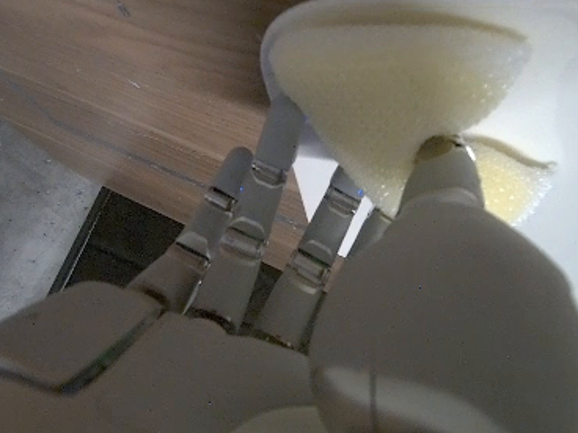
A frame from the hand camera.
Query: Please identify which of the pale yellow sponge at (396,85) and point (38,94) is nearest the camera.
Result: the pale yellow sponge at (396,85)
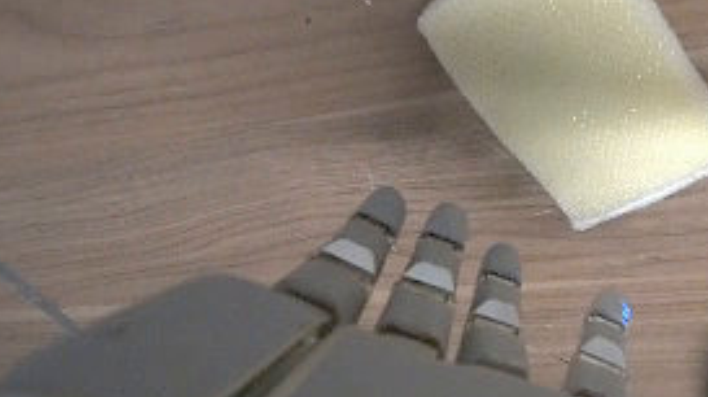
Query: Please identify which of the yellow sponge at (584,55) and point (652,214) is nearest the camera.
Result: the yellow sponge at (584,55)
